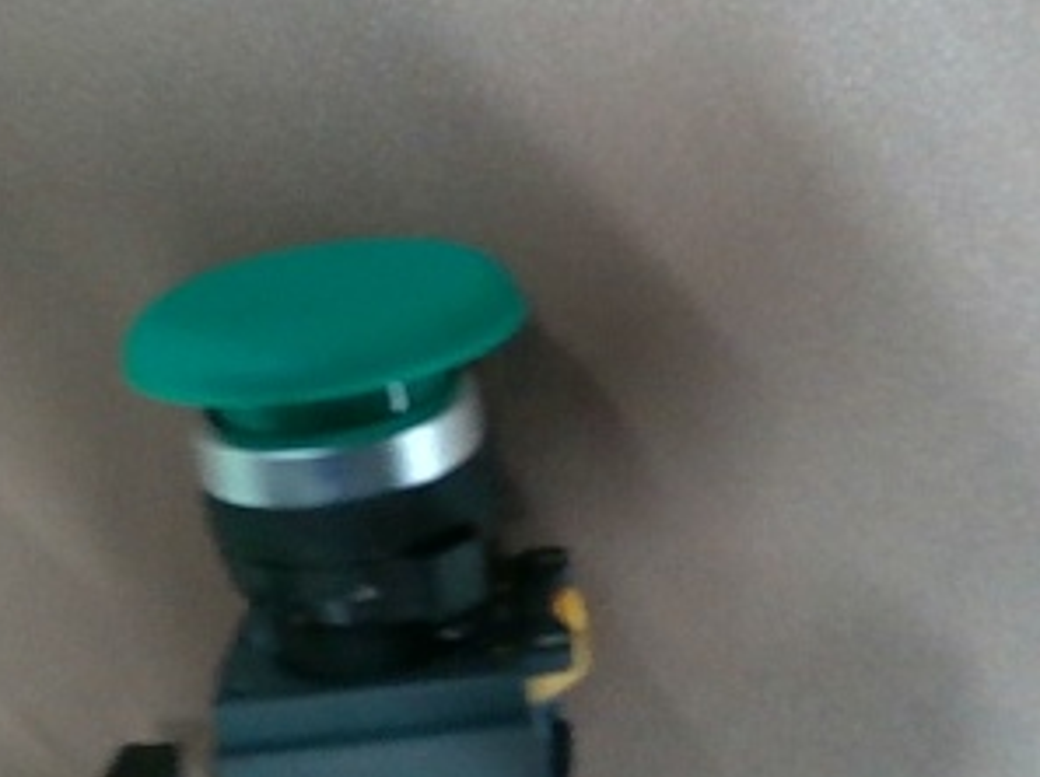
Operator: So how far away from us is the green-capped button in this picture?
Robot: 5.1 in.
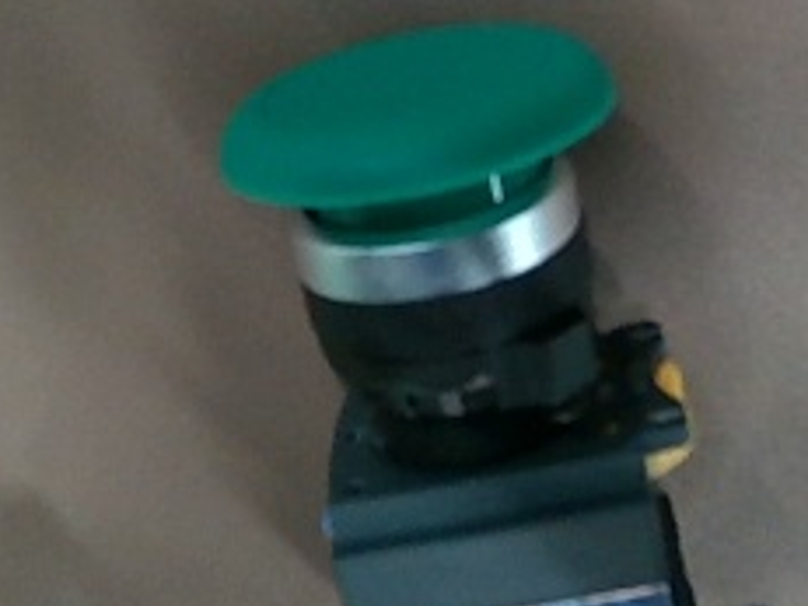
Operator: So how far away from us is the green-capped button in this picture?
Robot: 5.2 in.
